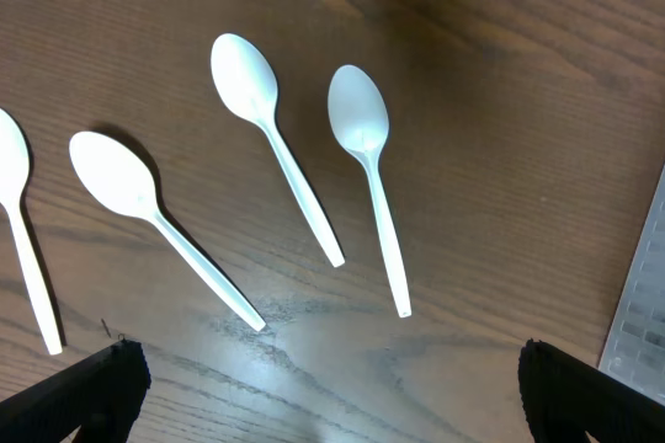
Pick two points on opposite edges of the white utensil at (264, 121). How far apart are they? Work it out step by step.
True span ≈ 16.9 cm
Edges: (222, 35), (337, 266)
Span in pixels = √((337 − 222)² + (266 − 35)²) = 258 px
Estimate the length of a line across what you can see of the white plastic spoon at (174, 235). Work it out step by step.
True span ≈ 17.5 cm
Edges: (74, 135), (264, 325)
Span in pixels = √((264 − 74)² + (325 − 135)²) = 269 px
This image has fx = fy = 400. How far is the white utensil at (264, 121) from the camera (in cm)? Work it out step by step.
Depth = focal length × true span ÷ span in pixels = 400 × 16.9 ÷ 258 = 26.2 cm
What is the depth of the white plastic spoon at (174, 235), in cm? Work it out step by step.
Depth = focal length × true span ÷ span in pixels = 400 × 17.5 ÷ 269 = 26.0 cm
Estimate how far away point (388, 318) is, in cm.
26.7
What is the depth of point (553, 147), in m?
0.26
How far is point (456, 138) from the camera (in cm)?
26.3
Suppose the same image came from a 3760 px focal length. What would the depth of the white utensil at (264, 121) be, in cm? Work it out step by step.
Depth = focal length × true span ÷ span in pixels = 3760 × 16.9 ÷ 258 = 246.3 cm
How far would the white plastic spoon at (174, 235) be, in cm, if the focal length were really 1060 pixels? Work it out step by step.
Depth = focal length × true span ÷ span in pixels = 1060 × 17.5 ÷ 269 = 69.0 cm
